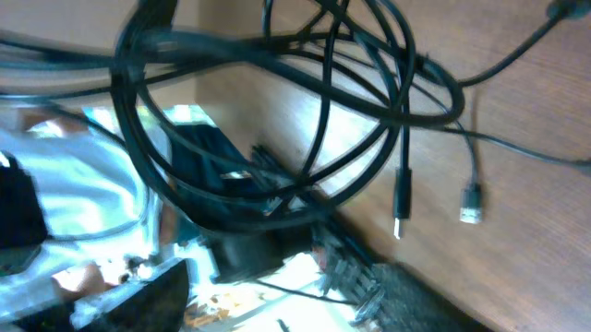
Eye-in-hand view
Q: Figure out whether the spot at pixel [381, 191] or the spot at pixel [501, 154] is nearer the camera.
A: The spot at pixel [501, 154]
Q: Find the distance between the spot at pixel [588, 131] and the spot at pixel [381, 191]. Report lengths in mm.
A: Approx. 188 millimetres
Q: Please verify whether the lens is less than 100 millimetres from the spot at pixel [538, 27].
A: No
